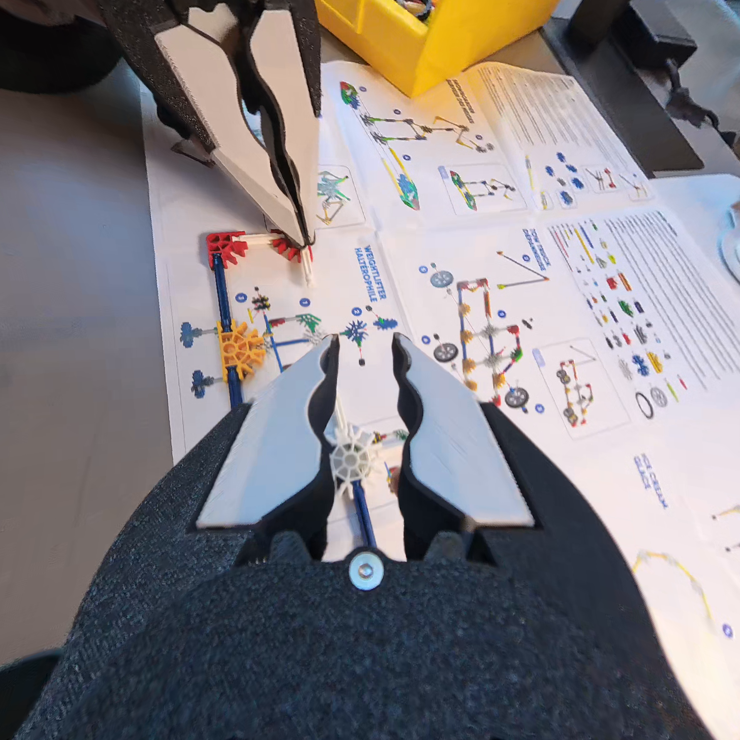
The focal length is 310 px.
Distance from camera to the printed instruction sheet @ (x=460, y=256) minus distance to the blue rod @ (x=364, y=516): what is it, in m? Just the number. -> 0.074
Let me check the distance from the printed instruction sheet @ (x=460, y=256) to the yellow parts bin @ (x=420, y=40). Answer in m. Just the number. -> 0.165
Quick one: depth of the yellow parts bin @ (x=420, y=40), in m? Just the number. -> 0.233
